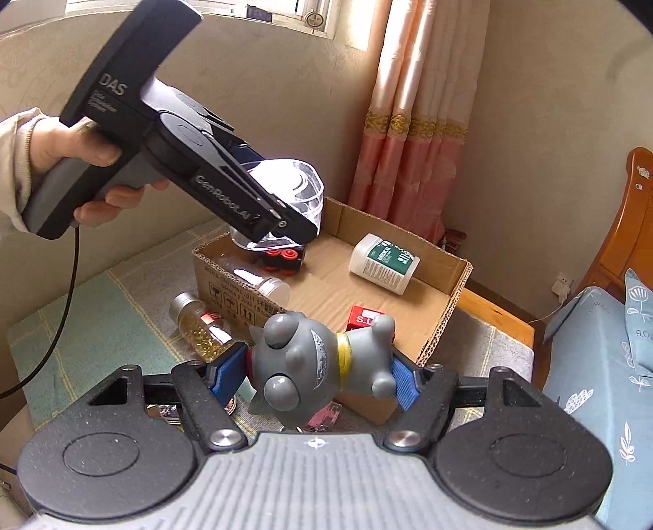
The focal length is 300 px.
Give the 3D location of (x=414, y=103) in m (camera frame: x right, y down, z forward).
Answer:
(0.247, -0.443, 0.644)

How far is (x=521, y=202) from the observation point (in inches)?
41.56

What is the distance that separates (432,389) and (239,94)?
0.511 m

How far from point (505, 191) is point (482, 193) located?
0.358ft

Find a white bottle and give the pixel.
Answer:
(384,263)

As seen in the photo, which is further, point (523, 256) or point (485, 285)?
point (485, 285)

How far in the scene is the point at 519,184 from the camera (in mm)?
1029

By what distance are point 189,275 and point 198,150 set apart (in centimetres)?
29.7

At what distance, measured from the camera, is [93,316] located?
0.304 meters

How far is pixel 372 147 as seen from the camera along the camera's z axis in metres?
0.702

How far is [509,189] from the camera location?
1068 mm

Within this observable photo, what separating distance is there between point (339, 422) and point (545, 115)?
1.330 meters

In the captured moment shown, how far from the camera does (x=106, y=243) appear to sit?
36.9cm

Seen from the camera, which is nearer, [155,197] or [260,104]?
[155,197]

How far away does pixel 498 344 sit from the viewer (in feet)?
1.200

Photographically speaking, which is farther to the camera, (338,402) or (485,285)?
(485,285)

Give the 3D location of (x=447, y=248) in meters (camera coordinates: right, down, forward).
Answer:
(0.576, -0.136, 1.241)

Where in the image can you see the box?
(445, 310)

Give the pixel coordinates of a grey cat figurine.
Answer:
(314, 363)

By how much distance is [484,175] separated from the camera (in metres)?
1.114
